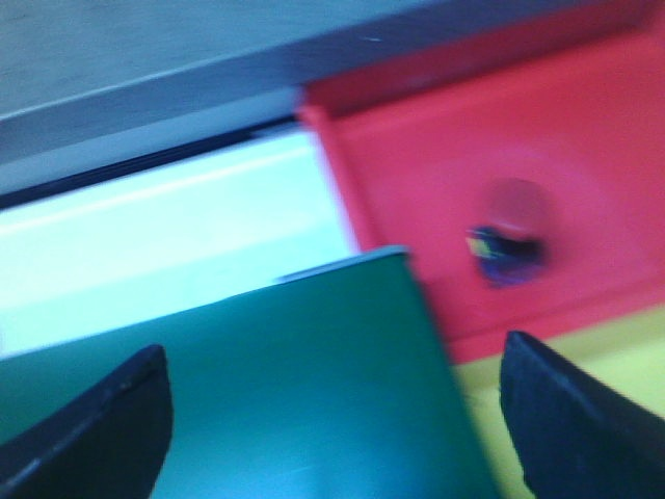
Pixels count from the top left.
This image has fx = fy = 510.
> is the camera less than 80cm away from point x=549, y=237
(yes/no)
Yes.
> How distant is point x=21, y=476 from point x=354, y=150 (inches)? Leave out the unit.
14.6
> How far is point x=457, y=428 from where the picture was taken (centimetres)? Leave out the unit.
24.2
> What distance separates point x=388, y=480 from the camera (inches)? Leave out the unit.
9.2
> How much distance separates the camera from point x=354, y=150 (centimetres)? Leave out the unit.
41.8
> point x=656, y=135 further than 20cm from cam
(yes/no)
Yes.
